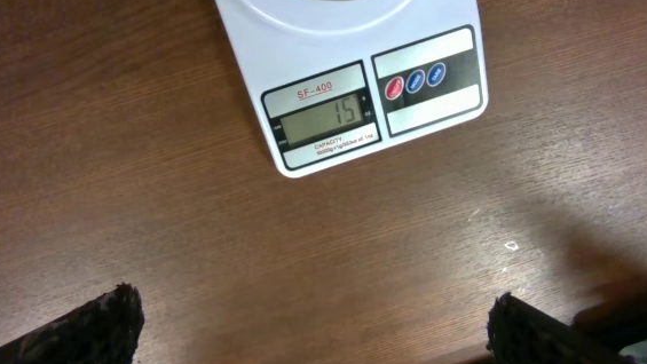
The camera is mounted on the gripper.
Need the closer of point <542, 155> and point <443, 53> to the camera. point <443, 53>
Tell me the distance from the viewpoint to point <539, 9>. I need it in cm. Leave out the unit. 25.7
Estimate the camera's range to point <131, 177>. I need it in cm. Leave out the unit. 26.0
